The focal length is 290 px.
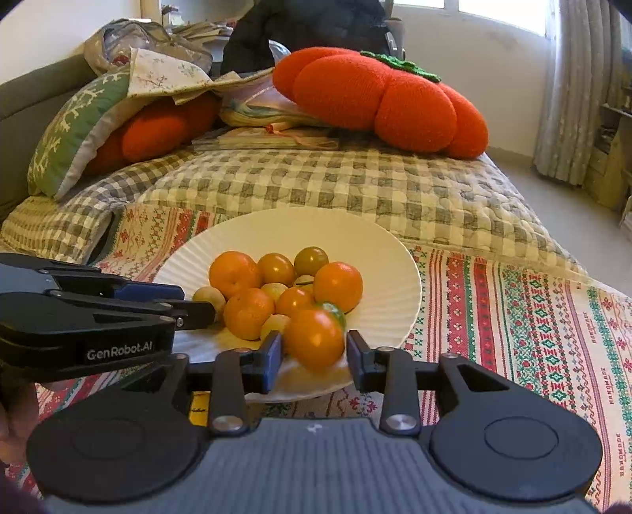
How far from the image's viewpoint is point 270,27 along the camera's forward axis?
80.8cm

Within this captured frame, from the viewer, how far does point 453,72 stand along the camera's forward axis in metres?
1.500

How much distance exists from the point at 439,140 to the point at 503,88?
1.887 metres

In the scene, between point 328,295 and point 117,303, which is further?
point 328,295

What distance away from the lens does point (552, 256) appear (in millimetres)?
243

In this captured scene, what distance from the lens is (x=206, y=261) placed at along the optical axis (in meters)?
0.258

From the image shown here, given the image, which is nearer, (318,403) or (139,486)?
(139,486)

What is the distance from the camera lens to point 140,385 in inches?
2.64

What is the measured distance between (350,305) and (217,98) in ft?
1.798

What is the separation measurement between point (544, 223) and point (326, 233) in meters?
1.380

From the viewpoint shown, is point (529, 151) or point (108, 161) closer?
point (108, 161)

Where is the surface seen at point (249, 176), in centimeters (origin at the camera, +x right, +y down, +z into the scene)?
(-7.6, -10.9, 32.9)

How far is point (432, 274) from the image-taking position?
0.262m

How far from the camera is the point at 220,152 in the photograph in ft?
1.340

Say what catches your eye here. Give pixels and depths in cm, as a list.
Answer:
- white ribbed plate [379, 245]: 25.0 cm
- big orange pumpkin cushion [379, 99]: 32.2 cm
- orange fruit [314, 340]: 15.5 cm

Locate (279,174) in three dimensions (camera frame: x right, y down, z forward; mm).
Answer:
(-40, -109, 327)

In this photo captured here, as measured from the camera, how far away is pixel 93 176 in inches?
16.48

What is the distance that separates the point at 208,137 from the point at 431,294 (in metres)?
0.424
